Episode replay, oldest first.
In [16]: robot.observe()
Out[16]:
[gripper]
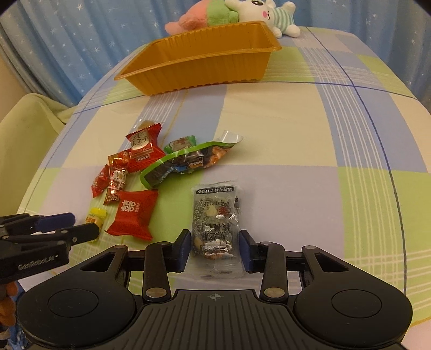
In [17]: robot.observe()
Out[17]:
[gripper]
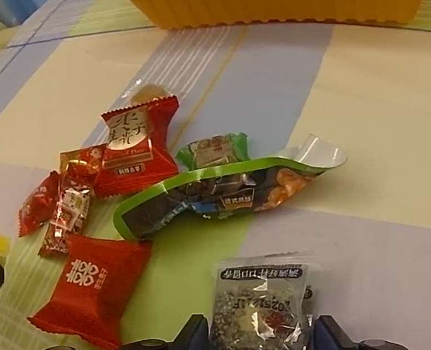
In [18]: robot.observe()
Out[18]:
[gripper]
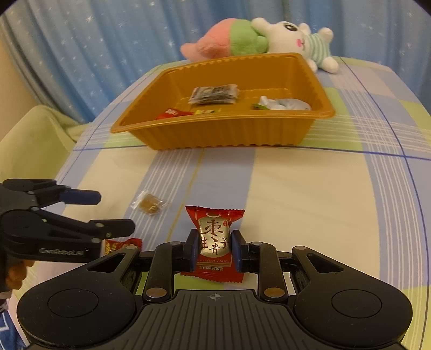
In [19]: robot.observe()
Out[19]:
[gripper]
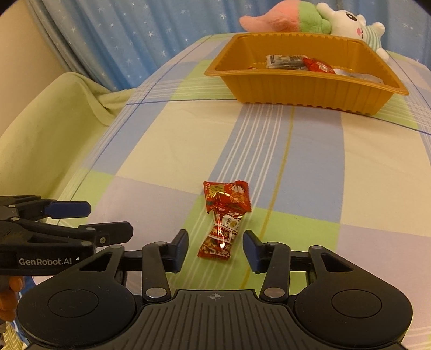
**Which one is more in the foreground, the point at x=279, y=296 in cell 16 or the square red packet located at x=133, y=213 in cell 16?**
the point at x=279, y=296 in cell 16

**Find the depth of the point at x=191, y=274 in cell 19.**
It's roughly 0.174 m from the lens.

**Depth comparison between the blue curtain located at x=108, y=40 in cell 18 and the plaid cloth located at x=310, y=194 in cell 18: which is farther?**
The blue curtain.

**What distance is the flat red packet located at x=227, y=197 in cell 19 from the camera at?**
Estimated at 0.188 m.

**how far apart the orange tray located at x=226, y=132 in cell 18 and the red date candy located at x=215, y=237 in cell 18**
~0.137 m

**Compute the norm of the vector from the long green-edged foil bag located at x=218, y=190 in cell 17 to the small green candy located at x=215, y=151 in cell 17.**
I get 0.038 m.

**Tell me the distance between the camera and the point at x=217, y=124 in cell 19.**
Somewhere near 0.278 m.

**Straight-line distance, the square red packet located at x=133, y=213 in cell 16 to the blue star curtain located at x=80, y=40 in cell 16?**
Around 1.063 m, point to point.

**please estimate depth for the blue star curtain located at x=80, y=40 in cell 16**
Around 0.635 m.

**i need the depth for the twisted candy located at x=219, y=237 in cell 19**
Roughly 0.172 m.

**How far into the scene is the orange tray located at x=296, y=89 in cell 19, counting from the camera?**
About 0.224 m.

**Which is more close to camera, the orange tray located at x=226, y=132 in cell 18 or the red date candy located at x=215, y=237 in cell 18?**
The red date candy is closer.

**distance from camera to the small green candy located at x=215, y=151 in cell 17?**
That's 0.227 m.

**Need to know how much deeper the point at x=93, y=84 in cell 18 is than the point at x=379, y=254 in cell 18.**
By about 0.693 m.

